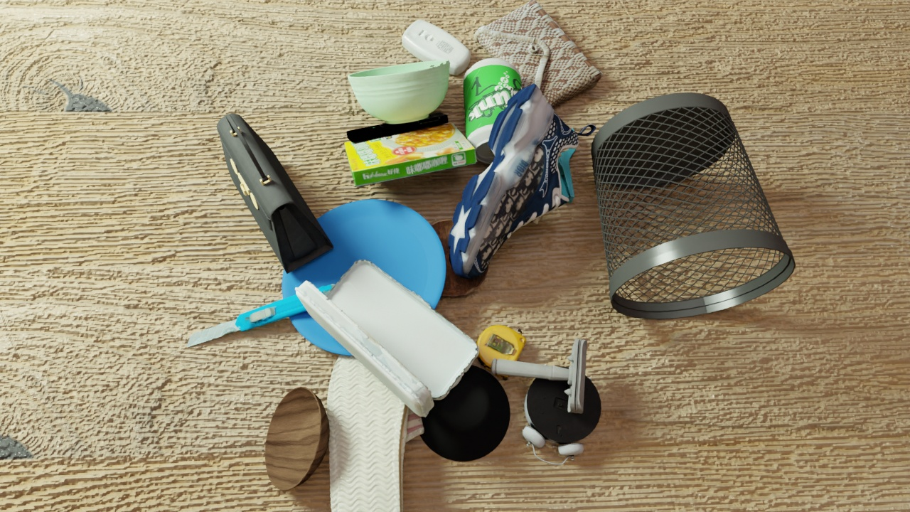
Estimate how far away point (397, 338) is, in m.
0.722
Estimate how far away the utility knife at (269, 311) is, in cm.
85.4
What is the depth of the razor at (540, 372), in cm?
81.2
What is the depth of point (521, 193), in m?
0.821
